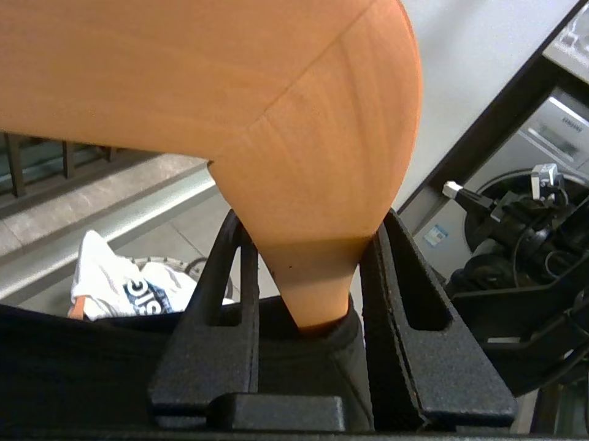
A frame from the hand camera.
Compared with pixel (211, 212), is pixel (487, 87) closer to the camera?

Yes

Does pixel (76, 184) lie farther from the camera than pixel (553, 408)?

No

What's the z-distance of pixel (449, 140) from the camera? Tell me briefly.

The depth is 1.46 metres.

